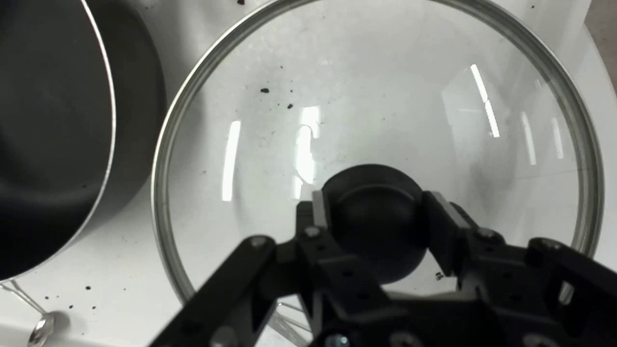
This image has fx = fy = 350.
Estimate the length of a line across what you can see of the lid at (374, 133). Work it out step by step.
Real span ~ 25.2 cm
Edges: (156, 158), (586, 110)
Span in pixels = sqrt((586 - 156)**2 + (158 - 110)**2) = 433 px
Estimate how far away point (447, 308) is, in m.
0.093
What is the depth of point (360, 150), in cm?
30.4
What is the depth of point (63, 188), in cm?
32.5
